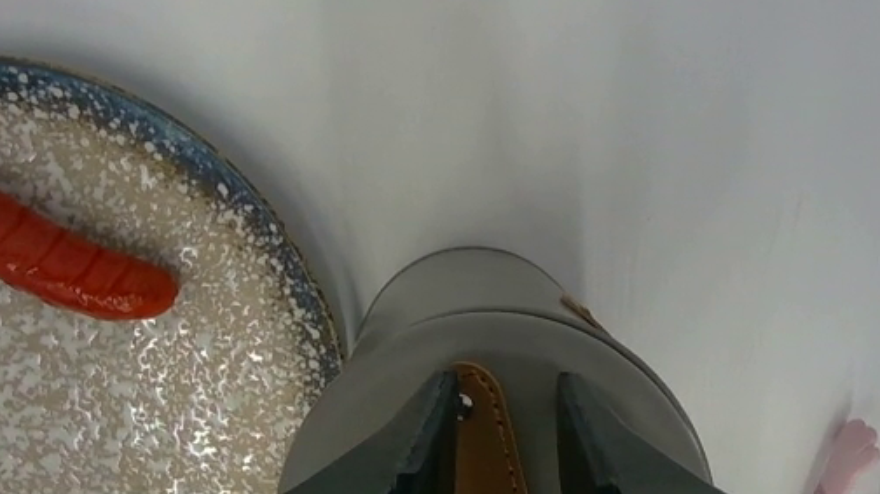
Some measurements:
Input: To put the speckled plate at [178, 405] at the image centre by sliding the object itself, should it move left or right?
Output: right
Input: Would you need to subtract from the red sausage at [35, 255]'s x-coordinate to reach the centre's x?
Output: no
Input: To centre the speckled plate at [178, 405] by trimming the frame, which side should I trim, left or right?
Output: right
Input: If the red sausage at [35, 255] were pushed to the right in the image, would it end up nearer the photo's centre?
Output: yes
